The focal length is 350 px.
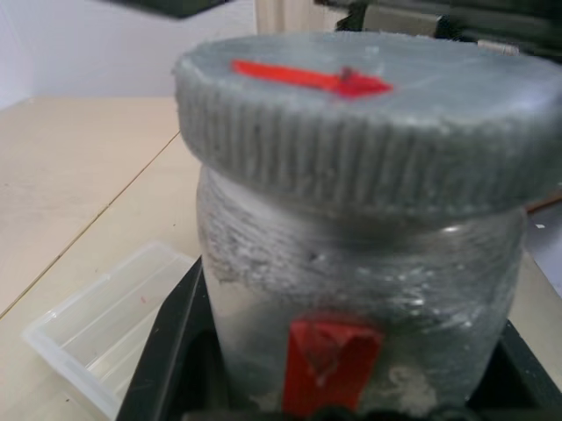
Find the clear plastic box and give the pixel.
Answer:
(105,320)

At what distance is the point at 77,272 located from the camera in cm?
26.6

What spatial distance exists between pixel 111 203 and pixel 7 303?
5.10 inches

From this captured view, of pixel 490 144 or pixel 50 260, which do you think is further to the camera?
pixel 50 260

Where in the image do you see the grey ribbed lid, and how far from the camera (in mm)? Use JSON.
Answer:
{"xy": [368, 123], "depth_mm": 46}

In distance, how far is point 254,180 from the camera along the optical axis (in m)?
0.055

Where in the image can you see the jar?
[350, 288]

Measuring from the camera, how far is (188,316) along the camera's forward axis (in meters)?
0.065

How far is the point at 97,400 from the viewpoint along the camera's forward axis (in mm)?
179

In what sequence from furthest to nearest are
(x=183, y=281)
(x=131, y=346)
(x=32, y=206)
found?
(x=32, y=206) > (x=131, y=346) > (x=183, y=281)

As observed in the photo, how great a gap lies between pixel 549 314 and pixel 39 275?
0.361 m

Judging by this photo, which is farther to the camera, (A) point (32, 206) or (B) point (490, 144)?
(A) point (32, 206)

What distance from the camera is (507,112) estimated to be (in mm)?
48

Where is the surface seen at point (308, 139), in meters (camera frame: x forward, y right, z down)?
(0.048, 0.004, -0.010)

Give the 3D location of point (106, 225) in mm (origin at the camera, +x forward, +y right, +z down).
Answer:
(318, -161, 13)

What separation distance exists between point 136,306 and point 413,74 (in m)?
0.223

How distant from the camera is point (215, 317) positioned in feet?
0.209

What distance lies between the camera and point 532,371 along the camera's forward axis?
61 millimetres

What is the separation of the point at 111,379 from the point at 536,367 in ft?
0.657

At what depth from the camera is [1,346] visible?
0.690 feet
